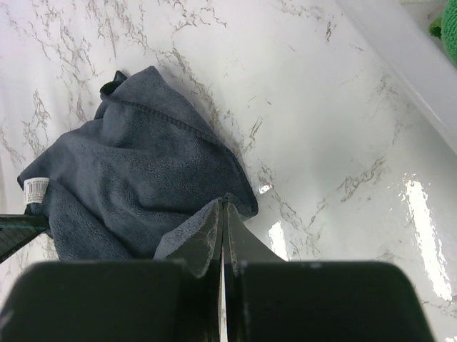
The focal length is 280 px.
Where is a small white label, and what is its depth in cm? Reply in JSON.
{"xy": [36, 187], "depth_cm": 26.0}
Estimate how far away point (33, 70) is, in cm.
36.3
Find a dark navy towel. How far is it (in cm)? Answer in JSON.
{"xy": [132, 174], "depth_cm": 23.0}
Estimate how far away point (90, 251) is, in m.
0.24
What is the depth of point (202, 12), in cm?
24.1
